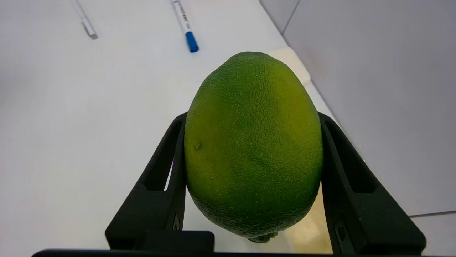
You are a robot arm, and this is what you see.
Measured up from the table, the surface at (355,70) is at 9.9 cm.
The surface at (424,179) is 9.1 cm above the table.
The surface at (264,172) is 26.0 cm above the table.
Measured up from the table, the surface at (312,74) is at 1.8 cm.
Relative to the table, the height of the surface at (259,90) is 26.7 cm.
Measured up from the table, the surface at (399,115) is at 11.5 cm.
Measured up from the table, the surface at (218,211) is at 24.3 cm.
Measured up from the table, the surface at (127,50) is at 0.0 cm.
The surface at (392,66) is 14.8 cm above the table.
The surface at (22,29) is 0.0 cm above the table.
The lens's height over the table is 33.5 cm.
